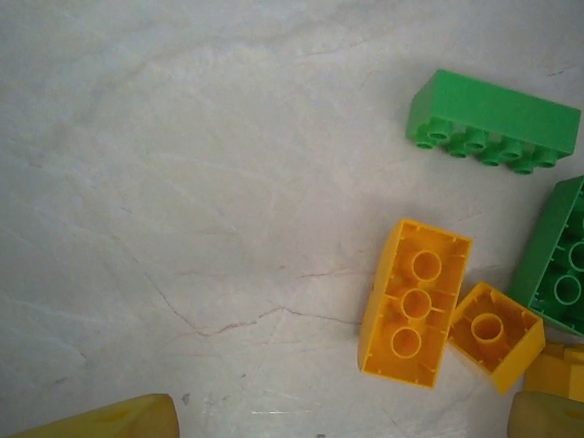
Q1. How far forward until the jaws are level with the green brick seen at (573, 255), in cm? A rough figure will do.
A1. 10 cm

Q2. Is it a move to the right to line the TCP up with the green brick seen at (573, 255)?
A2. yep

